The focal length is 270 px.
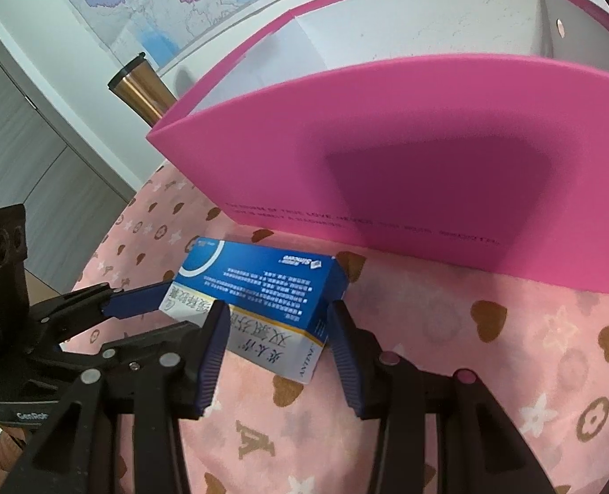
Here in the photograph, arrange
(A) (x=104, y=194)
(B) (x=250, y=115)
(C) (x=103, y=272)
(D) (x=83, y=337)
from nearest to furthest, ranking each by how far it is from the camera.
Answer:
(B) (x=250, y=115) → (D) (x=83, y=337) → (C) (x=103, y=272) → (A) (x=104, y=194)

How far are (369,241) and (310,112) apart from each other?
0.273 feet

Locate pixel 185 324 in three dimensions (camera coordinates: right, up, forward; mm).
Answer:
(-60, -40, 126)

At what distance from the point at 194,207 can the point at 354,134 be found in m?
0.238

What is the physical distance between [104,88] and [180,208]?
735 millimetres

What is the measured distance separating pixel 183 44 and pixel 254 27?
175 mm

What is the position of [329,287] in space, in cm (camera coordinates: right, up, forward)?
(1.2, -1.9, 12.5)

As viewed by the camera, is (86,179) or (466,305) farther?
(86,179)

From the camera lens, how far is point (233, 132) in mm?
110

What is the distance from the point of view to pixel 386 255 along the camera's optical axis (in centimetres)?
14.5

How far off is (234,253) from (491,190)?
0.438ft

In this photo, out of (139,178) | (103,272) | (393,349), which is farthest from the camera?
(139,178)

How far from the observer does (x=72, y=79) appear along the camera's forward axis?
59.3 centimetres

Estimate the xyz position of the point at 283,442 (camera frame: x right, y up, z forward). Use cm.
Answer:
(-0.8, -9.8, 10.9)

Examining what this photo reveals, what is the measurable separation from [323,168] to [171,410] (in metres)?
0.101

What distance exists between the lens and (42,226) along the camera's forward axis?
0.829 metres

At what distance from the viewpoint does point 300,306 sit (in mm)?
121

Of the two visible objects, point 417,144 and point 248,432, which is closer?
point 417,144

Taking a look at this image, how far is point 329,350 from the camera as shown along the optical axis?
13.1cm

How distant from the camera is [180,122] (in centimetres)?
11.9

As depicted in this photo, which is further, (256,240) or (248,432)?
(256,240)

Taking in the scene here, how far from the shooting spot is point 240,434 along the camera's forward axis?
0.119m

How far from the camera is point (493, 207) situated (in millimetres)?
79
